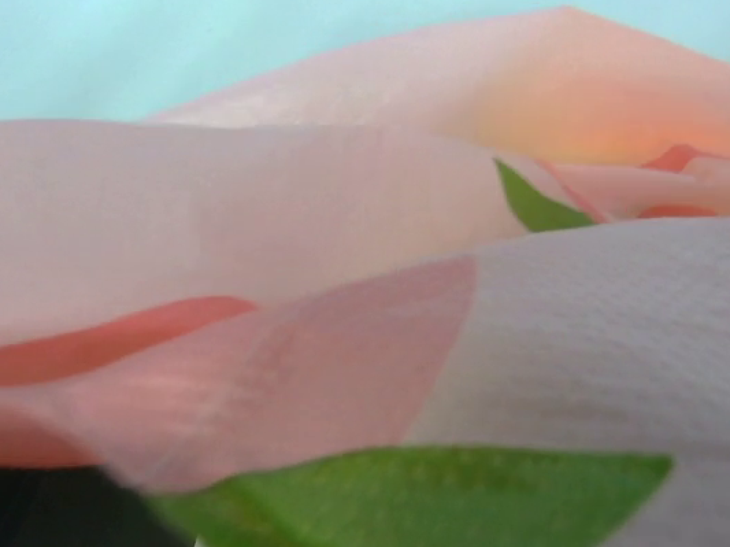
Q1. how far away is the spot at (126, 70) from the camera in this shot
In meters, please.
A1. The depth is 0.282 meters.

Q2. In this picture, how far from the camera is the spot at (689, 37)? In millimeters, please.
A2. The spot at (689, 37) sits about 219 millimeters away.

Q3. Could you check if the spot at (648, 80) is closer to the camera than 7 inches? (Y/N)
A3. N.

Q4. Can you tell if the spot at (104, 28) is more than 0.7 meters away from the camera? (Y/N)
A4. N.

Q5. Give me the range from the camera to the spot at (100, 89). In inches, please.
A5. That's 11.2 inches.

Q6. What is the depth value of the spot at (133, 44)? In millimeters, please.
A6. Estimated at 285 millimeters.

